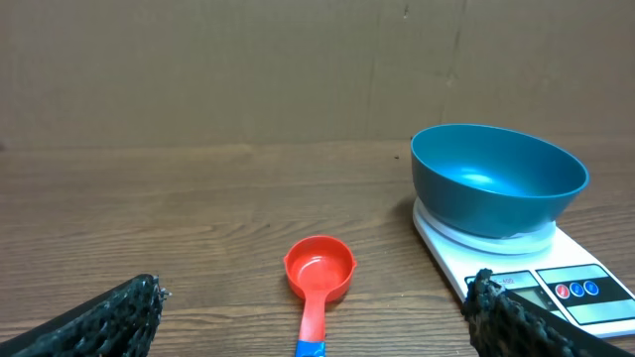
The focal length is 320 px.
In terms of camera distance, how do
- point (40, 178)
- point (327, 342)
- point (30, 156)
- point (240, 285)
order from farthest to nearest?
point (30, 156) → point (40, 178) → point (240, 285) → point (327, 342)

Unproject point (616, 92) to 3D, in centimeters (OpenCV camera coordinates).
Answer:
(59.1, -17.2, 63.3)

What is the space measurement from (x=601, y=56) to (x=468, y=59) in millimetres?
259

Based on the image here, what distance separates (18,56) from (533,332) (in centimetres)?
69.1

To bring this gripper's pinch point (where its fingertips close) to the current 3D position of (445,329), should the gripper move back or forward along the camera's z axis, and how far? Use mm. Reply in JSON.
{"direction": "forward", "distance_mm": 178}

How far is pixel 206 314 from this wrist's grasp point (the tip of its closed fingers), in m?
0.229

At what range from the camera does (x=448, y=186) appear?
296 mm

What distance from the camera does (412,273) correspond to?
329 mm

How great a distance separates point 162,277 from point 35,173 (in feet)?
1.183

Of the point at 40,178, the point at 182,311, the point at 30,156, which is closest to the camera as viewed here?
the point at 182,311

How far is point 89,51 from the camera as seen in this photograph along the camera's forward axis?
1.626 feet

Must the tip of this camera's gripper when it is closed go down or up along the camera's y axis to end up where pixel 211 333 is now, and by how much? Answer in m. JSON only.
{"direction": "down", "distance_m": 0.095}

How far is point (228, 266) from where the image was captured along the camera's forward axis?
335 mm

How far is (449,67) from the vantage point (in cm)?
57.7

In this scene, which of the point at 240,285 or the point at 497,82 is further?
the point at 497,82

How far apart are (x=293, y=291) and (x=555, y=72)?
0.634 m

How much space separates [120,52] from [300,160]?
0.329m

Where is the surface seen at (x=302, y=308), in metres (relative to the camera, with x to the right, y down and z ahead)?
(-0.015, 0.117, 0.290)

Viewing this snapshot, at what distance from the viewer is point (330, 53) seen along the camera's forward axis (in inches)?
21.37

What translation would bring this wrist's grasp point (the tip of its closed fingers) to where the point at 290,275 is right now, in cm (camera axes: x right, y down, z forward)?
(-2.5, 5.4, 20.0)

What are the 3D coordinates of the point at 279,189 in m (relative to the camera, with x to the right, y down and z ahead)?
(-0.056, 0.015, 0.465)

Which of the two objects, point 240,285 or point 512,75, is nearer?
point 240,285

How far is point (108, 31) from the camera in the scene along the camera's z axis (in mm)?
485

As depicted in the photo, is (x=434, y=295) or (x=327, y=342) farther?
(x=434, y=295)

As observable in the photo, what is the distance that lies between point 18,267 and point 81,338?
374 mm

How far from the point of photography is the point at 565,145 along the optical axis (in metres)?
0.616

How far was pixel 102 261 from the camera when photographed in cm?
33.9
